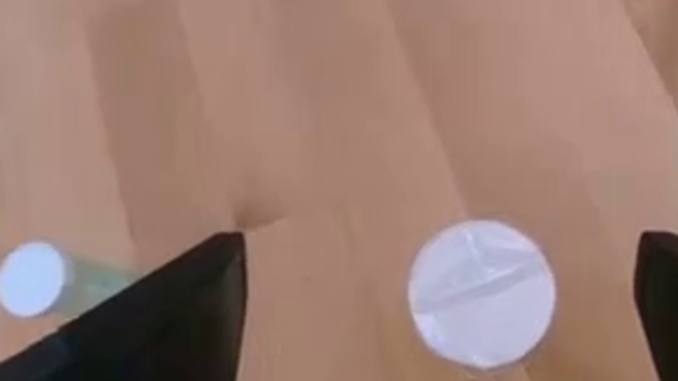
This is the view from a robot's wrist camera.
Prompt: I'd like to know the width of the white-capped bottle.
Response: It measures about 4.5 centimeters.

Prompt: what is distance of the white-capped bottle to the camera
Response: Estimated at 23.4 centimeters.

